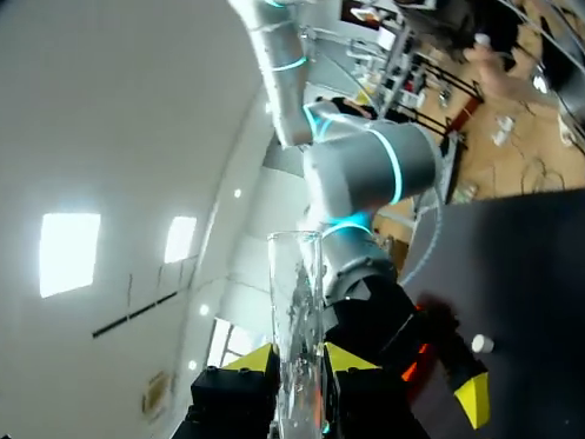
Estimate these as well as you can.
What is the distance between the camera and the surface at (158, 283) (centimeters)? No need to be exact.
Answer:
276 cm
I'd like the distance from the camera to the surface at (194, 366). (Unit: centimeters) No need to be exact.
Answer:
450 cm
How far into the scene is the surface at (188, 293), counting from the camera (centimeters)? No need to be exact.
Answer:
374 cm
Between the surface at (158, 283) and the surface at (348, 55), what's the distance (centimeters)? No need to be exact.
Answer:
550 cm
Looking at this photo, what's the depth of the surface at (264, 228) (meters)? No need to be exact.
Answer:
5.31 m
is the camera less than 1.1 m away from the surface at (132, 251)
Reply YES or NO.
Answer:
NO
